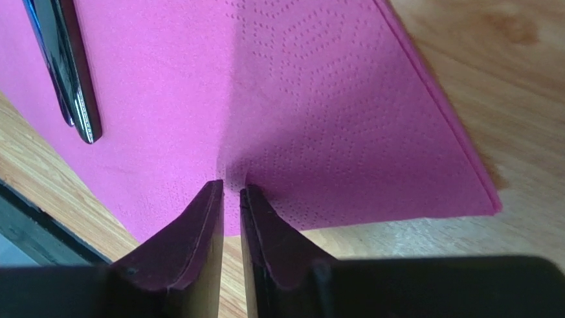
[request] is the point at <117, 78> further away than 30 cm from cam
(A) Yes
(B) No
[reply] (B)
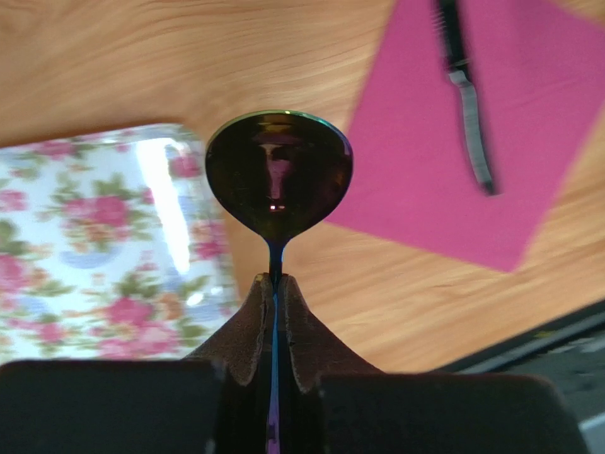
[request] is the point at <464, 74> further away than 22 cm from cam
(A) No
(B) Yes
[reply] (B)
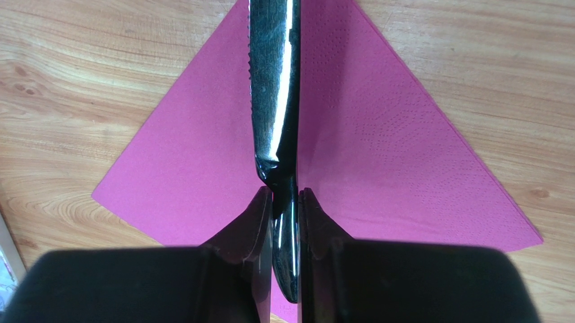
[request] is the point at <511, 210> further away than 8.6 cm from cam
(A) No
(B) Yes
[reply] (B)
